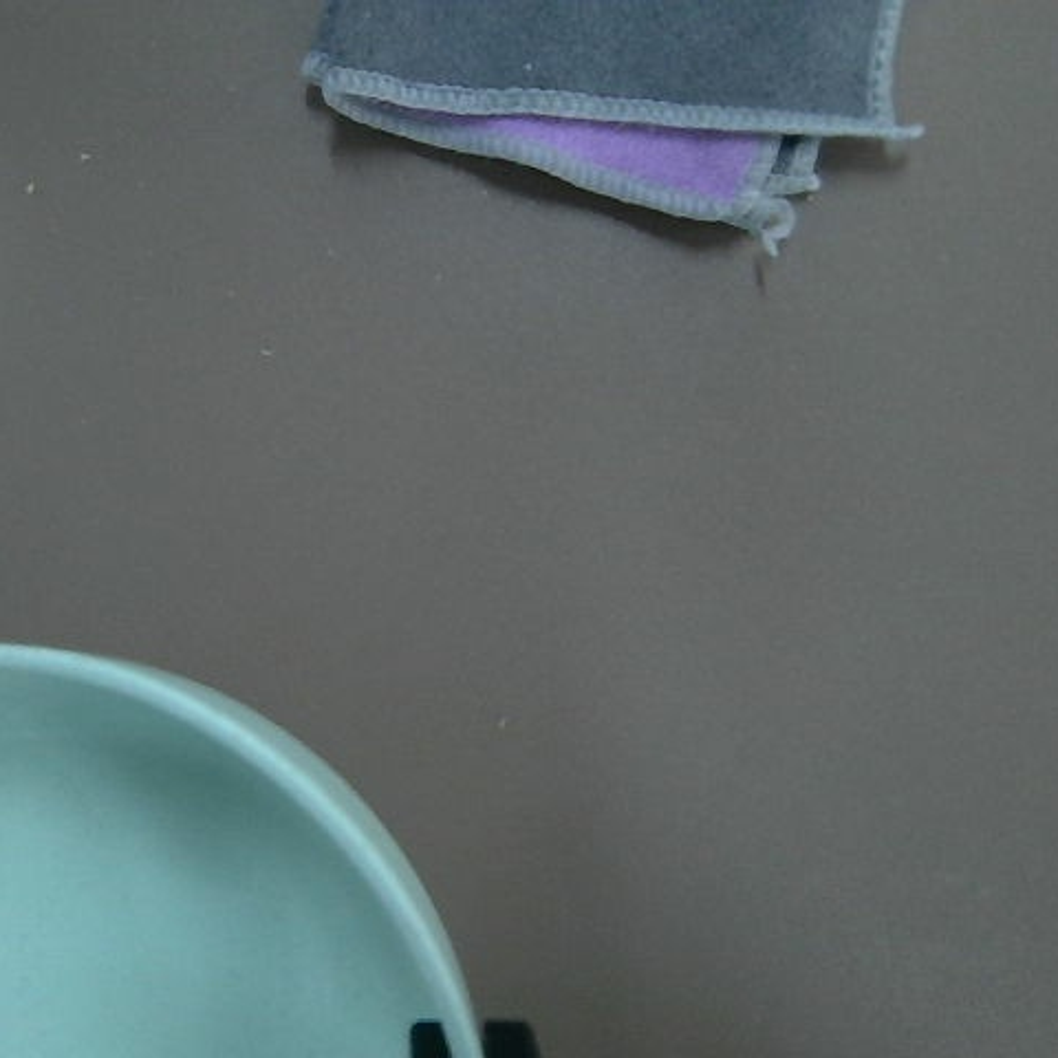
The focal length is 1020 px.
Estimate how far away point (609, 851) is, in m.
0.242
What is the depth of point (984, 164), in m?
0.230
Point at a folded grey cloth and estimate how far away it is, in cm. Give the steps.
Pixel: (605, 89)
Edges: (373, 127), (922, 127)
Span in pixels = 922 - 373 = 549 px
Physical span ~ 12.5 cm
Depth = focal length * physical span / span in pixels = 1020 * 12.5 / 549 = 23.2 cm
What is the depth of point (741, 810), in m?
0.237
